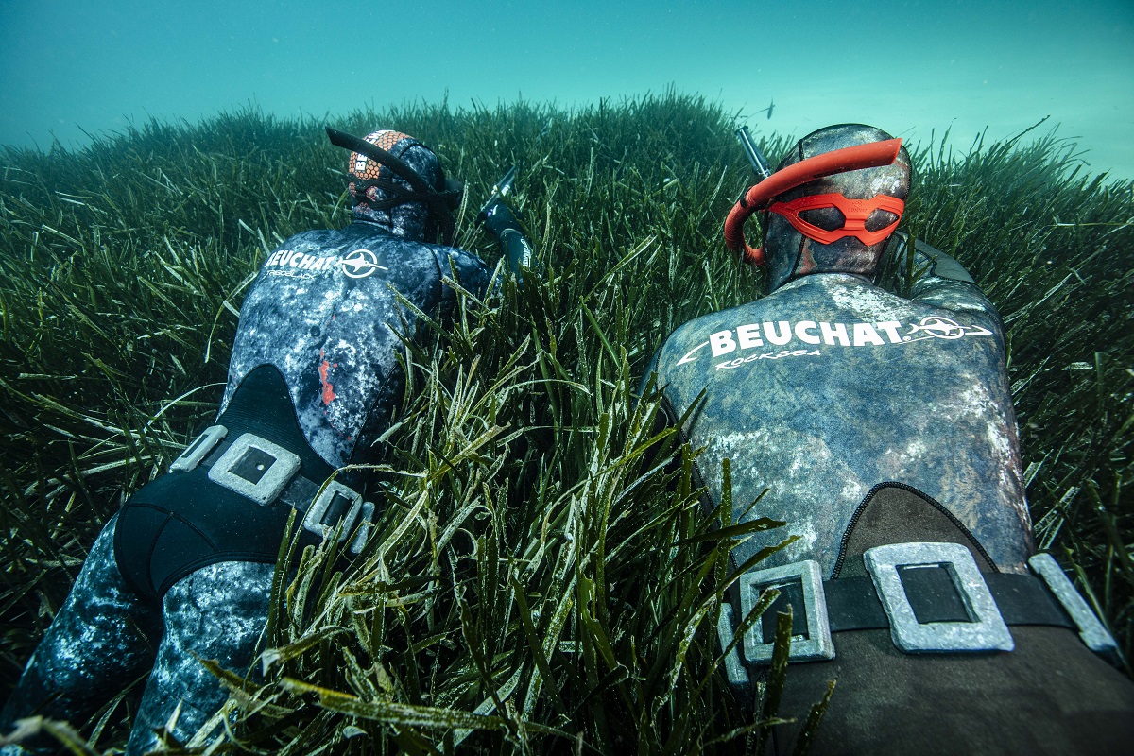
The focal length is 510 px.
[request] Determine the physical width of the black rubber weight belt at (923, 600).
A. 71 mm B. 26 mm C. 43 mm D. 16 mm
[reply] C.
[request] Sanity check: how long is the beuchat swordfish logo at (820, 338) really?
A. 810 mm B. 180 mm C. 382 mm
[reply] C.
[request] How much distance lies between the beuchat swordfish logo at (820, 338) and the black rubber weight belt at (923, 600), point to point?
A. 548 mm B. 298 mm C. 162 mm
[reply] B.
